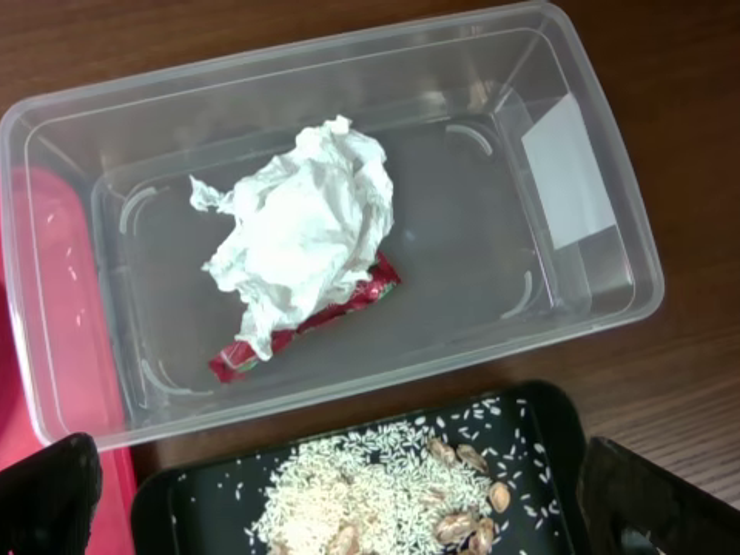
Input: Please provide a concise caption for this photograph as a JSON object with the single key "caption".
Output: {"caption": "A clear plastic container holding a crumpled white napkin and a red wrapper, beside a black tray of rice and beans"}
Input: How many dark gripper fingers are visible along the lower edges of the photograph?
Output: There are two dark gripper fingers visible.
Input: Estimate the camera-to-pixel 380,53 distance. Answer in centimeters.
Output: 28.9 cm
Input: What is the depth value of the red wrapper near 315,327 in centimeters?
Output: 32.1 cm
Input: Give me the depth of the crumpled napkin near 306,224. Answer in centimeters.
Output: 31.0 cm
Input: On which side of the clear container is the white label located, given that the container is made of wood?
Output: The container is made of clear plastic rather than wood, and the white label is on its right side.
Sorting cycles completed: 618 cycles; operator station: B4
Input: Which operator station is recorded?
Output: The recorded operator station is B4.
